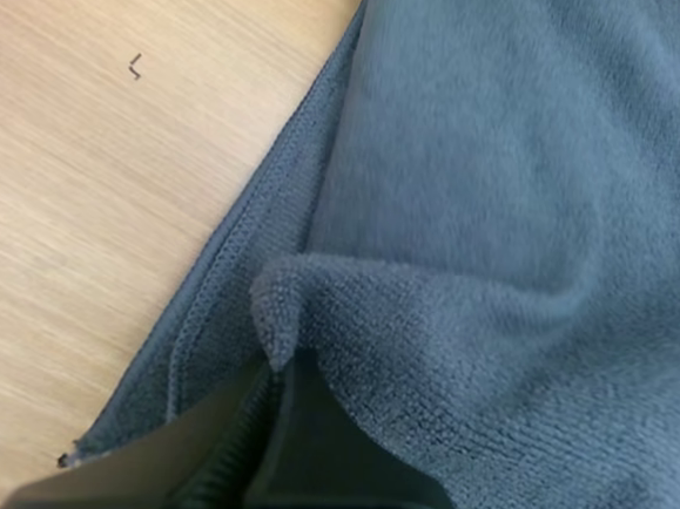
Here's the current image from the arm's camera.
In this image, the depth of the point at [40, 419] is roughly 5 inches.
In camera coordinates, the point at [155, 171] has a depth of 5 inches.
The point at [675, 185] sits 8 inches from the camera.
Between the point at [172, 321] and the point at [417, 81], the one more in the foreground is the point at [172, 321].
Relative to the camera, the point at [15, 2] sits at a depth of 5 inches.
